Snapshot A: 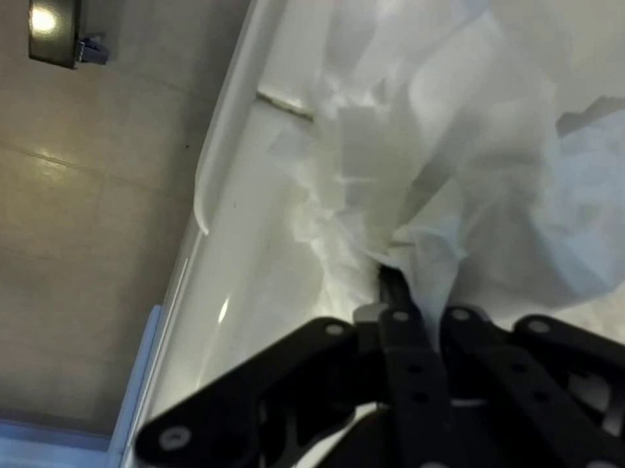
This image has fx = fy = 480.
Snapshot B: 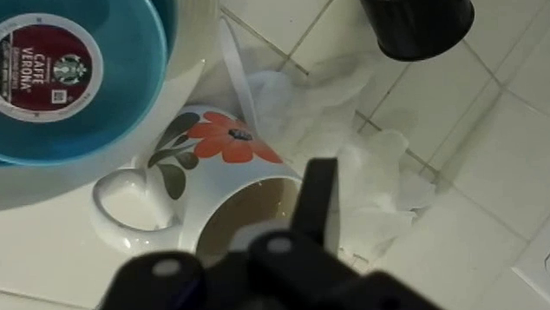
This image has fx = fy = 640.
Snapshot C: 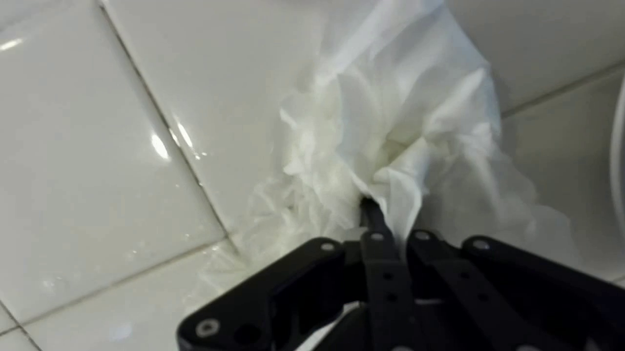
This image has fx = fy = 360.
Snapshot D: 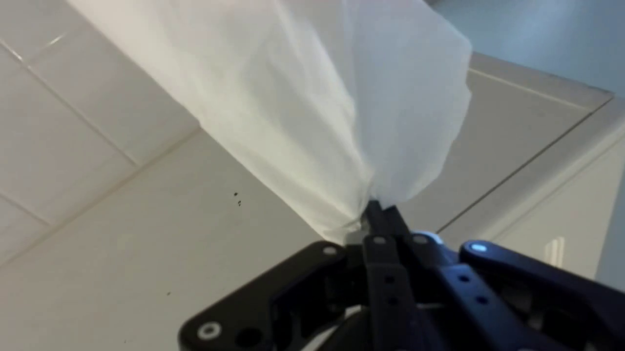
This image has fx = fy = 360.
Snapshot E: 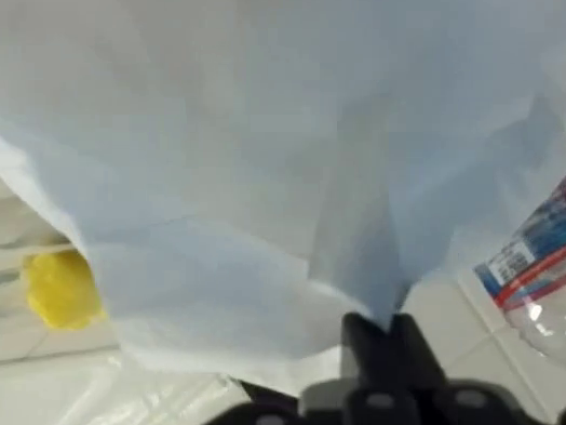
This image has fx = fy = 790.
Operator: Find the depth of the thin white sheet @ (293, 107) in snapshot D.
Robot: Roughly 165 mm.
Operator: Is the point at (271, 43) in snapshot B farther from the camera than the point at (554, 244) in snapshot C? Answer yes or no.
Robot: Yes.
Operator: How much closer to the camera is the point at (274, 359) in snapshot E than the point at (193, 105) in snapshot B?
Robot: 277 mm.
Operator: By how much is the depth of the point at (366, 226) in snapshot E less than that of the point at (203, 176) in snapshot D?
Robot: 183 mm.
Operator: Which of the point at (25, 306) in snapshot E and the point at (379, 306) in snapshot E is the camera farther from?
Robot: The point at (25, 306) in snapshot E.
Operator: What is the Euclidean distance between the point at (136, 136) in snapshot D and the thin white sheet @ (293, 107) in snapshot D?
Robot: Roughly 281 mm.
